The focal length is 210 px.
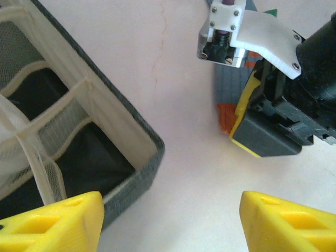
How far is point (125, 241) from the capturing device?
18.5 centimetres

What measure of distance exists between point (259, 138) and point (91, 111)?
15.2cm

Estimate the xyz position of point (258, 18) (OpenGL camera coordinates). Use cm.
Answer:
(6.7, 8.0, -15.3)

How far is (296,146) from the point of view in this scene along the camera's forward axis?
0.169m

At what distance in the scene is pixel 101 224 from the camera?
92mm

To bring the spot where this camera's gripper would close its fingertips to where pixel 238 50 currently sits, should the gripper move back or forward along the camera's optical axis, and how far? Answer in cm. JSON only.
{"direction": "forward", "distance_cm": 5.5}

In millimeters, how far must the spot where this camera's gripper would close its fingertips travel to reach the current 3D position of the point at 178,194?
120

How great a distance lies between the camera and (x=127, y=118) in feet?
0.435

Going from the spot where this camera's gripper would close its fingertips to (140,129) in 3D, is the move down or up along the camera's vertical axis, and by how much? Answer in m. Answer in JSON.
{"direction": "up", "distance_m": 0.033}

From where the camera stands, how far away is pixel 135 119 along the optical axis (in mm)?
125

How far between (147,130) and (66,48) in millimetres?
89

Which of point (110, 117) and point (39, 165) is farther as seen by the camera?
point (110, 117)

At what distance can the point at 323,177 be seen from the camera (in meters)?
0.242

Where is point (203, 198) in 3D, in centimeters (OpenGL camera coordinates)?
(3.6, -7.5, -21.1)

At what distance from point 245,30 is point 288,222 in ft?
0.415

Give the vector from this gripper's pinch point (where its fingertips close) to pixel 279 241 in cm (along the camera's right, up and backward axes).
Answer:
(3.2, 0.0, 3.2)

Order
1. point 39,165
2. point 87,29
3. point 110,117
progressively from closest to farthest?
point 39,165 → point 110,117 → point 87,29

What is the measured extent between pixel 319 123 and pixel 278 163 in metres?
0.113

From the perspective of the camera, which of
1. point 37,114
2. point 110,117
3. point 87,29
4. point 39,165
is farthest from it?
point 87,29

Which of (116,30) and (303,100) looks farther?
(116,30)

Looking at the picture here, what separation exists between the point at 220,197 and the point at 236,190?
2.1 centimetres

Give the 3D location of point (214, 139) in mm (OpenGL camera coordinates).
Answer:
(52, -16, -238)

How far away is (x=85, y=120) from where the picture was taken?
0.204m

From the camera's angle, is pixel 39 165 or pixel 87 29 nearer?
pixel 39 165

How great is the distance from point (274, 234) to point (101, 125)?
6.54 inches

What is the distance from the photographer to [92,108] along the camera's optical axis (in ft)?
0.595

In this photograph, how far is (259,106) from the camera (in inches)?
6.30
